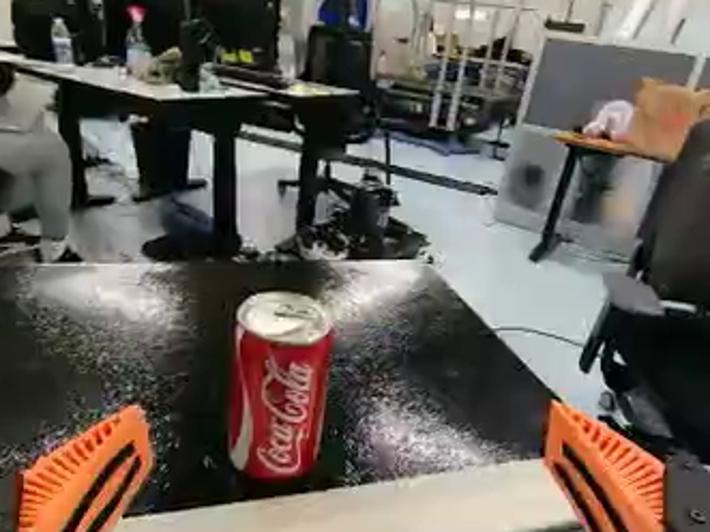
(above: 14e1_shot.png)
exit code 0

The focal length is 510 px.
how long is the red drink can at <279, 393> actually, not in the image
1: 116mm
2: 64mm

1

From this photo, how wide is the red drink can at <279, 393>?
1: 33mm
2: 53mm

2

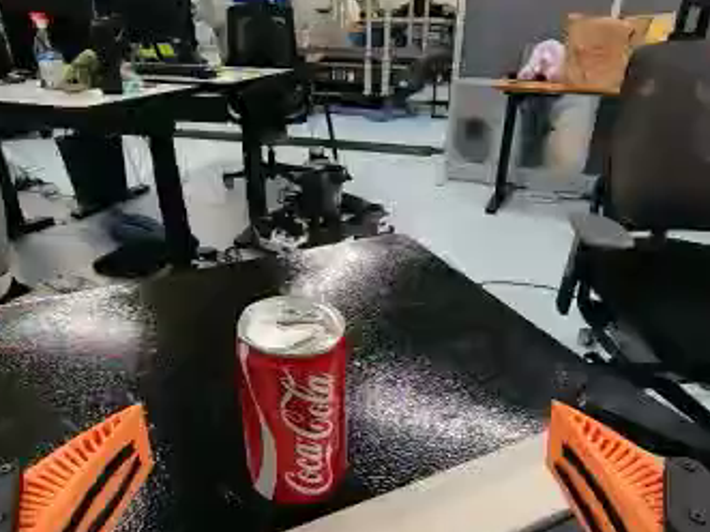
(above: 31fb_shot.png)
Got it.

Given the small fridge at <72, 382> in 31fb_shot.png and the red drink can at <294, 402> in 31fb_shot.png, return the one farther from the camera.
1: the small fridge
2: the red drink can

1

